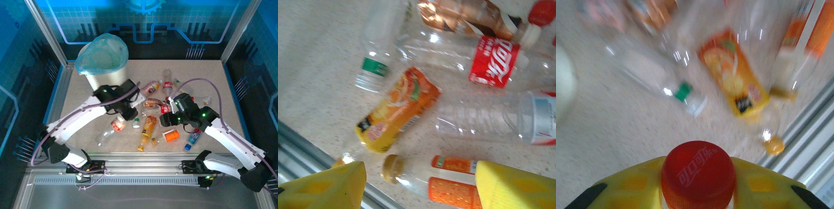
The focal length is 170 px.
Prompt: How should I move — left/right, up/down — so the gripper aims at the orange-labelled bottle @ (451, 187)?
A: right by 0.038 m and down by 0.098 m
B: right by 0.038 m and up by 0.098 m
C: left by 0.038 m and down by 0.098 m
D: left by 0.038 m and up by 0.098 m
Response: A

Prompt: how far forward along the tool axis is the orange-labelled bottle @ (451, 187) relative to the finger tips
A: 0.065 m
B: 0.123 m
C: 0.034 m
Response: A

